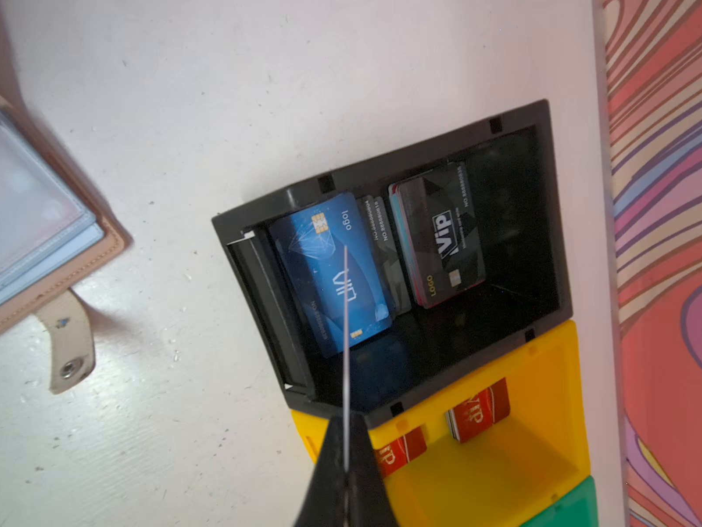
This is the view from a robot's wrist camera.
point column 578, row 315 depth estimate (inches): 12
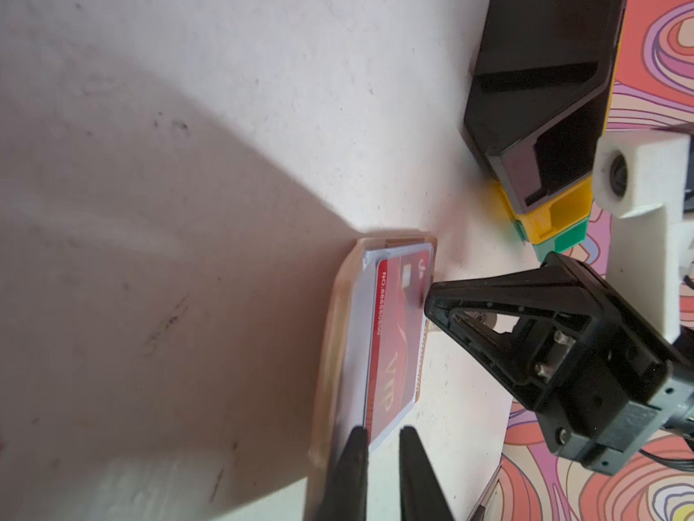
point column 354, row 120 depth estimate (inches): 5
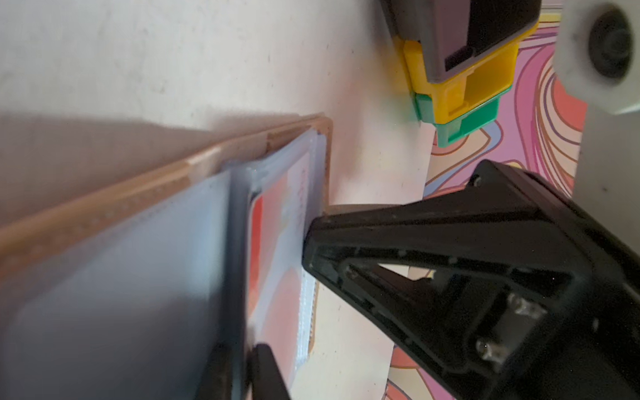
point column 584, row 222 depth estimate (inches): 6
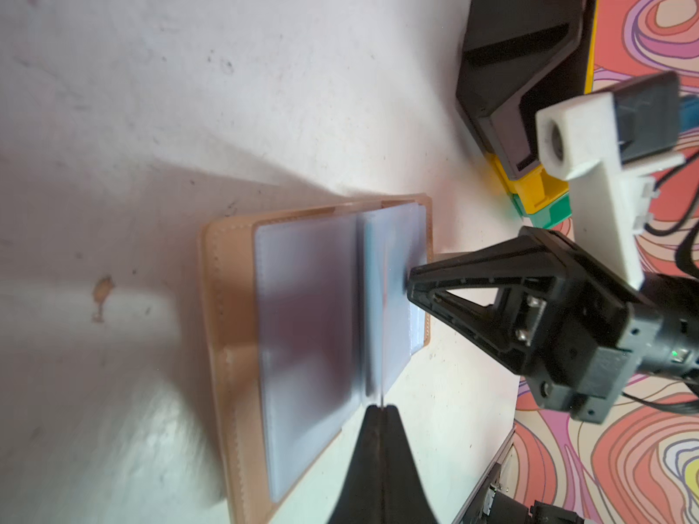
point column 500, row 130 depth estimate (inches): 8
